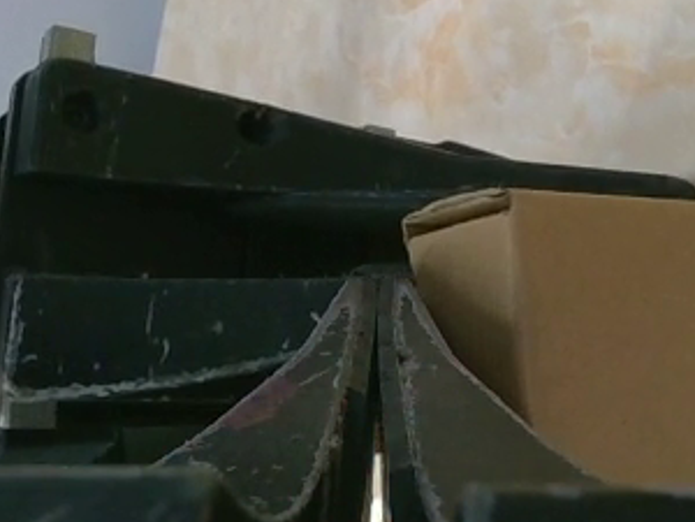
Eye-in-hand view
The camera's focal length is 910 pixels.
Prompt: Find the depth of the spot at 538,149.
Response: 12.3 in

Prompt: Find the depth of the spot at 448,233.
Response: 5.6 in

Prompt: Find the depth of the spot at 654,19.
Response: 10.4 in

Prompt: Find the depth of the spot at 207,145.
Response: 6.7 in

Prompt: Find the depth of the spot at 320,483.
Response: 2.9 in

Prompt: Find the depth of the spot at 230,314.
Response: 6.6 in

